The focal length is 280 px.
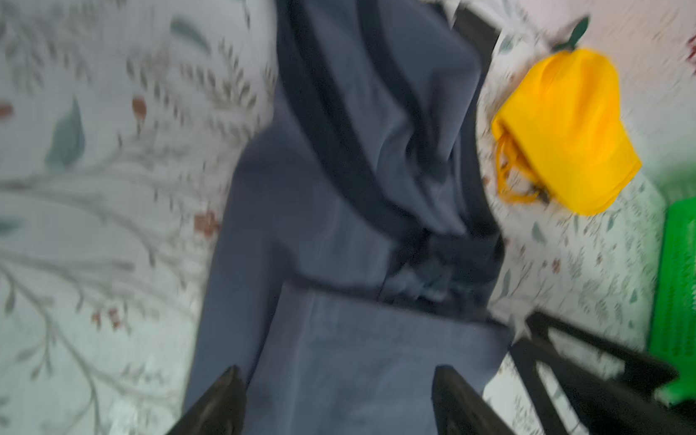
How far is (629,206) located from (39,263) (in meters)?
0.578

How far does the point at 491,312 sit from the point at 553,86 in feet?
0.768

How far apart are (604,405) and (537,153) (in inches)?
8.02

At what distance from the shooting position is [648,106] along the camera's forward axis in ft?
1.320

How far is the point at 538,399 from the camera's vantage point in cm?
15.5

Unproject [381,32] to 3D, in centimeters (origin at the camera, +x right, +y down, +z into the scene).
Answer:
(2.3, -12.0, 19.7)

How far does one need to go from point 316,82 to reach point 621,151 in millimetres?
392

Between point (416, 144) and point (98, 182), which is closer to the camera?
point (98, 182)

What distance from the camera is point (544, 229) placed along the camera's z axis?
0.286 m

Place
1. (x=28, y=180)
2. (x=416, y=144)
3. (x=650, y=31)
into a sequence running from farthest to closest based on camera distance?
1. (x=650, y=31)
2. (x=416, y=144)
3. (x=28, y=180)

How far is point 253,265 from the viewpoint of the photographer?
0.159 m

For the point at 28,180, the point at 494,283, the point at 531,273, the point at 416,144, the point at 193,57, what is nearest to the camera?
the point at 28,180

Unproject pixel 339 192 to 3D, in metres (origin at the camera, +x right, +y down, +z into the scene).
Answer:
(-0.006, -0.015, 0.181)

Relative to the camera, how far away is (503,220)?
257 mm

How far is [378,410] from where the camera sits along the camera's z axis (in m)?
0.175

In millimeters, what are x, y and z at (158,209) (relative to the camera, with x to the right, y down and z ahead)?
(-96, -4, 143)

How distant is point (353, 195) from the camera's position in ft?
0.597

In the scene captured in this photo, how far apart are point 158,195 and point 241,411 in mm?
107

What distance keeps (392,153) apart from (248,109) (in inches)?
3.77

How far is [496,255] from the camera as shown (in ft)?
0.758

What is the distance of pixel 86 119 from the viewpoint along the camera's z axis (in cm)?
13.4

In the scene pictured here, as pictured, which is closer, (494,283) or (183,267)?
(183,267)
